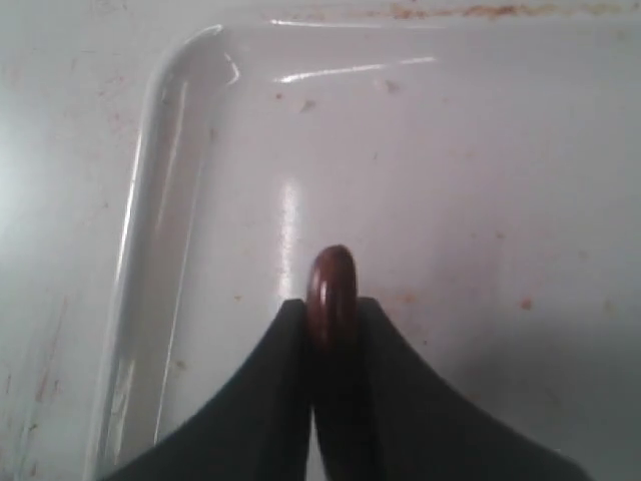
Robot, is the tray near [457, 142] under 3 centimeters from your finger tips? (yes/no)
no

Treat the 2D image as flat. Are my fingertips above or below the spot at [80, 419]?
above

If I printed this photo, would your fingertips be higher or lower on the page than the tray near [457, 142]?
lower

